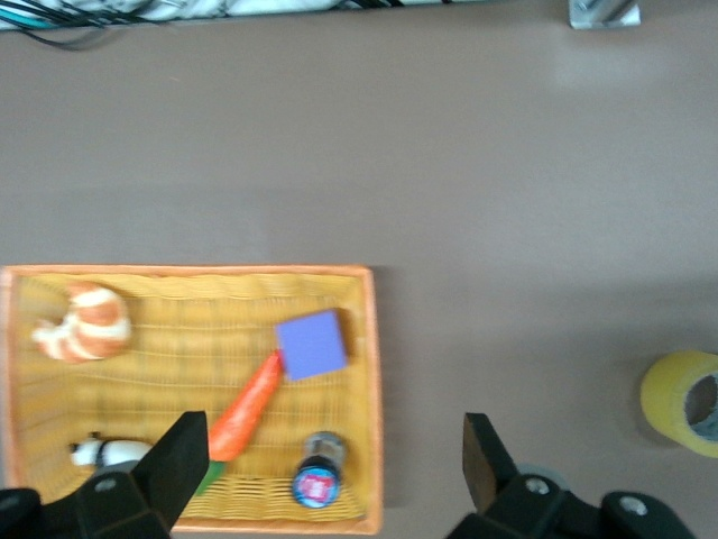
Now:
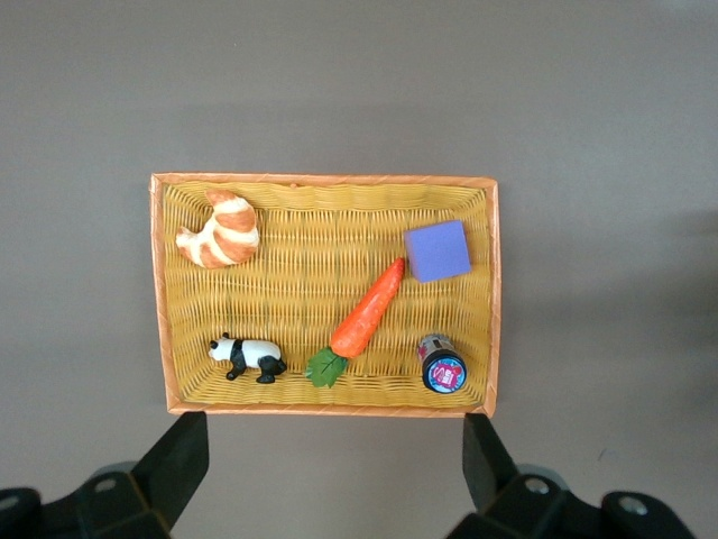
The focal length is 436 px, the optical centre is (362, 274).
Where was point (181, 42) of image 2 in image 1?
[56, 128]
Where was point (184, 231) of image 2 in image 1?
[44, 325]
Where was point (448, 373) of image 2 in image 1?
[318, 485]
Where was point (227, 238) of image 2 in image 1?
[86, 333]
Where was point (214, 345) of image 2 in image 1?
[76, 448]
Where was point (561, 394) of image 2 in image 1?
[471, 497]
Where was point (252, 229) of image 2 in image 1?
[117, 322]
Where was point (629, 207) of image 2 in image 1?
[532, 288]
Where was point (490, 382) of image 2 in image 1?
[373, 492]
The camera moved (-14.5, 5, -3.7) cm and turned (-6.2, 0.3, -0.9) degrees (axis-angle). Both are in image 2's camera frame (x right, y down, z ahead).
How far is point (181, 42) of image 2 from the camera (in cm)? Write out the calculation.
Same point in image 1: (56, 128)
Lens distortion: small
With the camera's turn undone = (56, 128) rotated by (6.2, -0.3, 0.9) degrees = (42, 68)
Parallax in x = 42 - 181 = -139 px
Pixels from centre = 42 - 362 = -320 px
Depth = (focal length × move right - pixels from centre × move ahead) / parallax = (436 × (-14.5) - (-320) × (-3.7)) / (-139) = (-6322 - 1184) / (-139) = -7506 / (-139) = 54.0 cm
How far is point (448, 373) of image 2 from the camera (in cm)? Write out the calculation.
Same point in image 1: (318, 485)
Lens distortion: small
With the camera's turn undone = (318, 485) rotated by (6.2, -0.3, 0.9) degrees = (315, 429)
Parallax in x = 315 - 448 = -133 px
Pixels from centre = 315 - 362 = -47 px
Depth = (focal length × move right - pixels from centre × move ahead) / parallax = (436 × (-14.5) - (-47) × (-3.7)) / (-133) = (-6322 - 173.9) / (-133) = -6495.9 / (-133) = 48.8 cm
